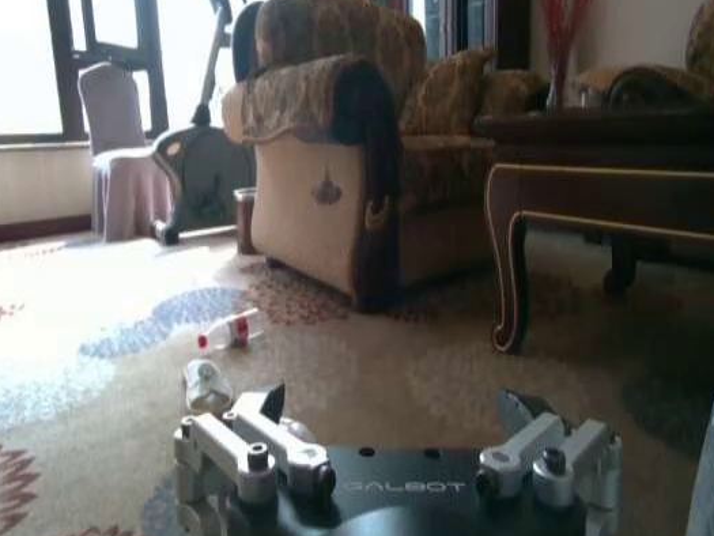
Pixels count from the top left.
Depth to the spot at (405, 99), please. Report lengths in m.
2.211m
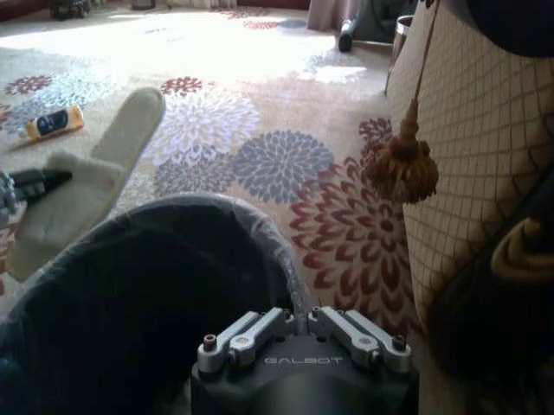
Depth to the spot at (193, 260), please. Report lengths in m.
0.249m
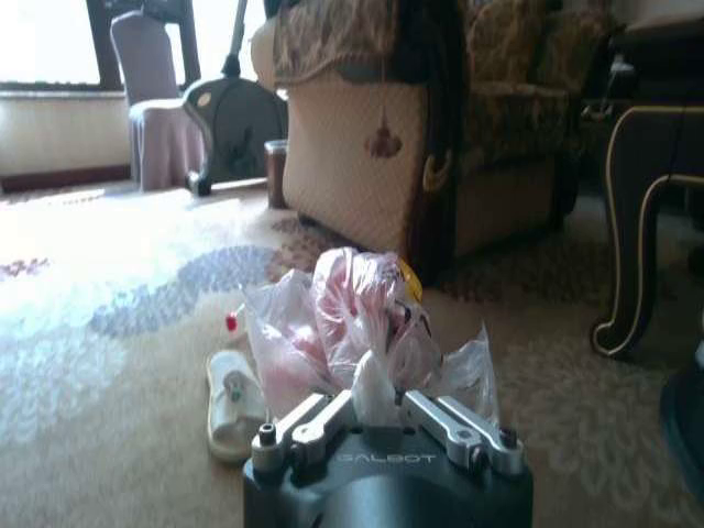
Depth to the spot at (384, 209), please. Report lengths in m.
1.116m
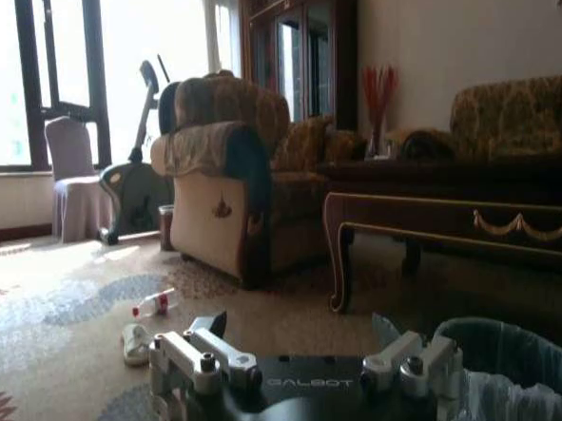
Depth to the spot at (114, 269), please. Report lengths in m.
2.016m
